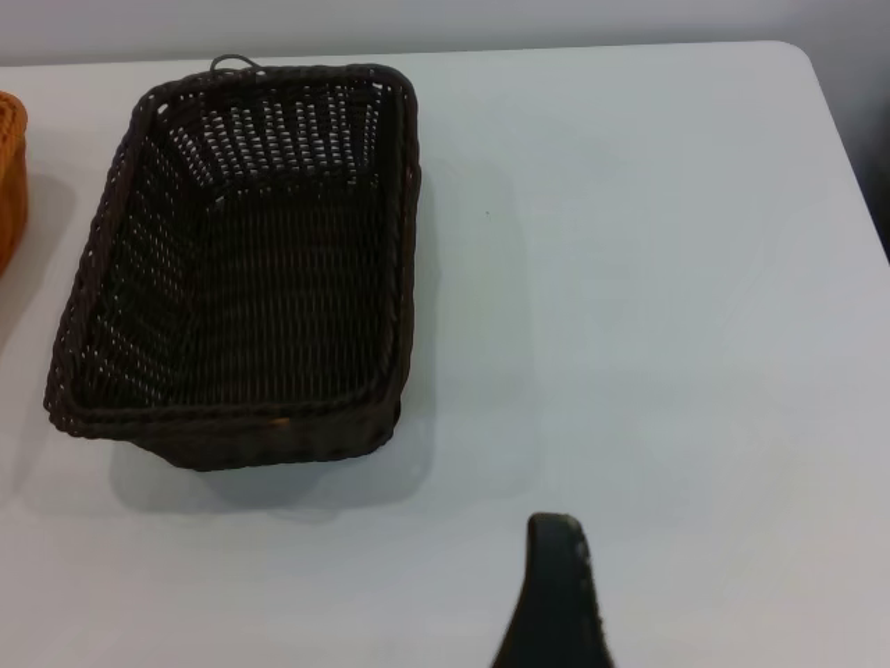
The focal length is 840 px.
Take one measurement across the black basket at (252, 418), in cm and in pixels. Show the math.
Actual size ≈ 19.2 cm
Opposite edges: (83, 255), (413, 275)
Apparent size = √((413 - 83)² + (275 - 255)²) = 331 px
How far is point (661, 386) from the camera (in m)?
0.53
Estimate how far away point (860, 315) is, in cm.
55.8
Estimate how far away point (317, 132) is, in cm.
60.7
